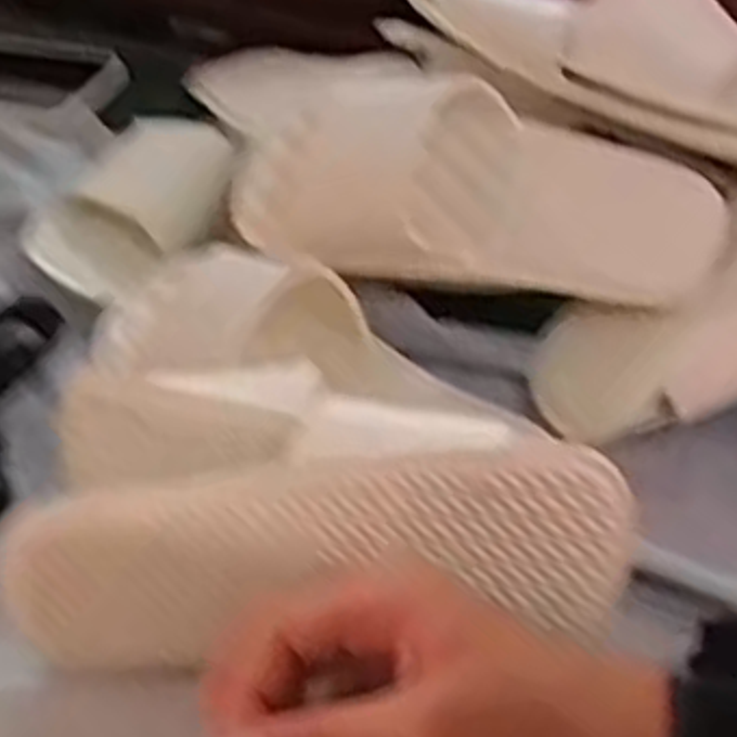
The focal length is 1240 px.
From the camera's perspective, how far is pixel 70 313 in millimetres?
668

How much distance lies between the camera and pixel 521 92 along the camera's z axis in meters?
0.621

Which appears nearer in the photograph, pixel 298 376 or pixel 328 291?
pixel 298 376

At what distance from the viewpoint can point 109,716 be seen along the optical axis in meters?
0.490

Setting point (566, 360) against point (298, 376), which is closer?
point (298, 376)

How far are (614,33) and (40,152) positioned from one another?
398 mm

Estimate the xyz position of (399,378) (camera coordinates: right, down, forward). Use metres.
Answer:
(0.015, 0.004, 0.603)

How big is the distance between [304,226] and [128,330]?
110 mm

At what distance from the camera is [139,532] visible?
1.545 ft

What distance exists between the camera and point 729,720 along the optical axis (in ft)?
1.303

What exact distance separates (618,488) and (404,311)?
0.593 feet

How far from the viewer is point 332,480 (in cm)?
46.4

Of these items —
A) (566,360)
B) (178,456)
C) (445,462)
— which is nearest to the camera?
(445,462)

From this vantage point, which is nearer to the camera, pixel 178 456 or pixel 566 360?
pixel 178 456

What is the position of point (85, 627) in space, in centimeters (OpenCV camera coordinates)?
(-10.7, 9.8, 48.0)

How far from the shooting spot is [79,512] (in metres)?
0.467

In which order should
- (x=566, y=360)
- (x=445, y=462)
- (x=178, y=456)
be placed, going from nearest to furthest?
(x=445, y=462), (x=178, y=456), (x=566, y=360)

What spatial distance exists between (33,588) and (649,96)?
358 millimetres

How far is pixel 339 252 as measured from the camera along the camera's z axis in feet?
1.992

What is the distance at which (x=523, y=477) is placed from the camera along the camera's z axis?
0.454m

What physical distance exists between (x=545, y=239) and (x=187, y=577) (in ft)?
0.766

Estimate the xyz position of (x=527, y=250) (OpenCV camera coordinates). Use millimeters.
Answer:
(76, -56, 583)

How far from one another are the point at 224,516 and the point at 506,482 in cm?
10.7
